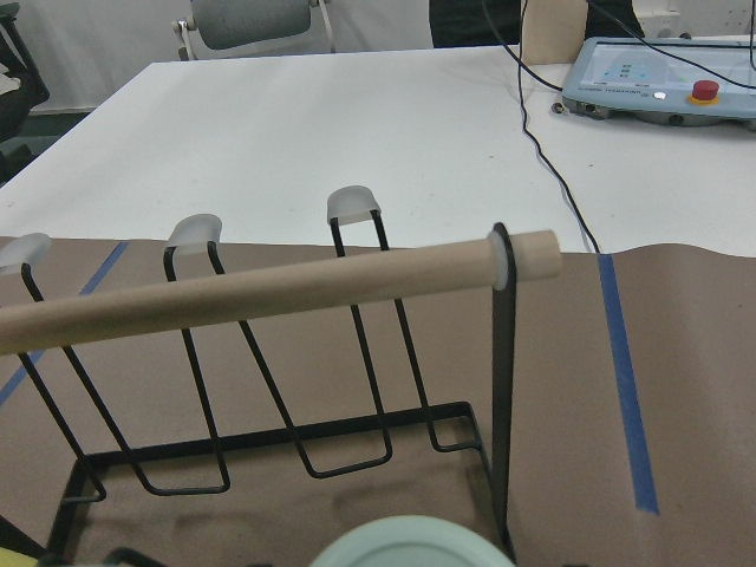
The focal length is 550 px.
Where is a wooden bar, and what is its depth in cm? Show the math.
Position in the image: (271, 295)
Opposite edges: (245, 272), (252, 319)
Span in pixels = sqrt((252 - 245)^2 + (319 - 272)^2) = 48 px
Physical span ≈ 1.3 cm
Depth = focal length * physical span / span in pixels = 550 * 1.3 / 48 = 14.9 cm
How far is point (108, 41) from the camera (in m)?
2.41
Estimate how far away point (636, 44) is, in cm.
84.6
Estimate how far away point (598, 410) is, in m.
0.31
